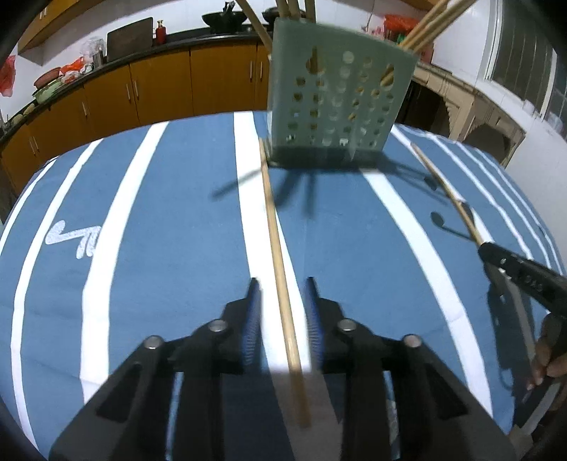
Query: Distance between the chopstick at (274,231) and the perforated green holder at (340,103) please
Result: 13 cm
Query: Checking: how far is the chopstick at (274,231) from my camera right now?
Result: 16 cm
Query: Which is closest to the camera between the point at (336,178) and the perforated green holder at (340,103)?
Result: The perforated green holder at (340,103)
